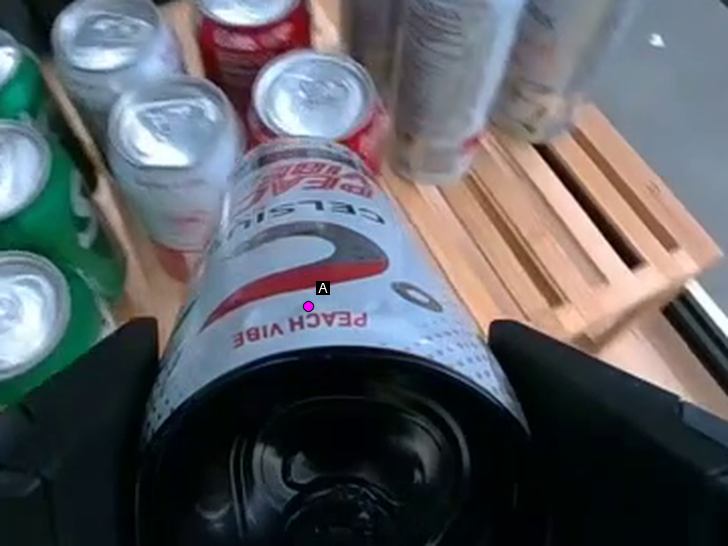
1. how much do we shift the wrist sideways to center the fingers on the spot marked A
Left by 0.007 m.
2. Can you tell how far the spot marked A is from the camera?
~0.087 m.
